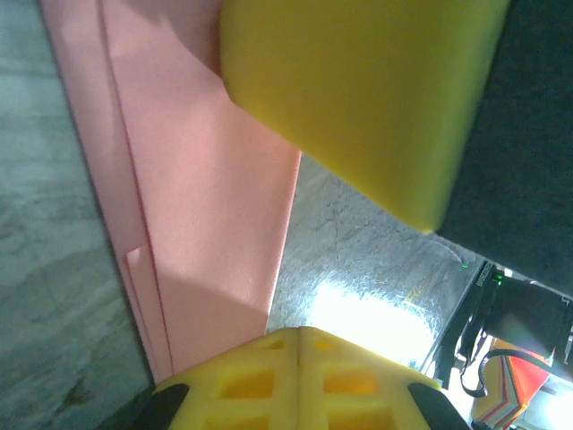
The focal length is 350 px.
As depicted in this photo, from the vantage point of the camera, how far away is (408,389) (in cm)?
6.0

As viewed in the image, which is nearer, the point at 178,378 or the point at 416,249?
the point at 178,378

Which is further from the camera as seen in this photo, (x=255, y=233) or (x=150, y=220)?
(x=255, y=233)

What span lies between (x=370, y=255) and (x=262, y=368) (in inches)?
2.75

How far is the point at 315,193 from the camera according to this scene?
0.092 m

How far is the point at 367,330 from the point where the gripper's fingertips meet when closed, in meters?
0.062

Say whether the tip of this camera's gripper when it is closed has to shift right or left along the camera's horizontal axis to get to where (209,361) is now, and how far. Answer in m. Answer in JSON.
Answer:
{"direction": "left", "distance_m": 0.018}

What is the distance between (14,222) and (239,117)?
3.8 centimetres

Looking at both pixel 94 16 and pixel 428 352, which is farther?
pixel 428 352

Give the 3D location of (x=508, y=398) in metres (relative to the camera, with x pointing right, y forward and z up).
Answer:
(0.400, 0.637, -0.335)

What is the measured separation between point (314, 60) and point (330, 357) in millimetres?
57

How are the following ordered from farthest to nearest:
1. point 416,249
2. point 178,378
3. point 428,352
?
point 428,352 → point 416,249 → point 178,378

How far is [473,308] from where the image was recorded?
12.21 inches

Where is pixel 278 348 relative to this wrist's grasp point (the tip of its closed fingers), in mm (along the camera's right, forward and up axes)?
(-4, -14, 5)

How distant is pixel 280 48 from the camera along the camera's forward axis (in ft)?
0.149

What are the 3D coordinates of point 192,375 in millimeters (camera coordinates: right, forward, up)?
(-19, 66, -30)

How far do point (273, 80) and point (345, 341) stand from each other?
59 millimetres

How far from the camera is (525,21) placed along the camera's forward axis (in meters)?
0.031

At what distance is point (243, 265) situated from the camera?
77mm

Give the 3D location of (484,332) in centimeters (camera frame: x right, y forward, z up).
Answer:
(19.0, 34.0, -11.5)

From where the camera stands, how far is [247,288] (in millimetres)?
79

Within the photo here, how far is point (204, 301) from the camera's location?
0.229ft

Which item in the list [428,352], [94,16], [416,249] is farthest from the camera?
[428,352]

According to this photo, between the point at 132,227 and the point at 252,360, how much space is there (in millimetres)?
37

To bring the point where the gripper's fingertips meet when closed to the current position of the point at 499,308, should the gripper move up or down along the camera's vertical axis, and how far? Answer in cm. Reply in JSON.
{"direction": "down", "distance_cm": 5.2}

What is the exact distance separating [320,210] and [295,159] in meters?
0.020

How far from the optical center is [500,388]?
0.646 metres
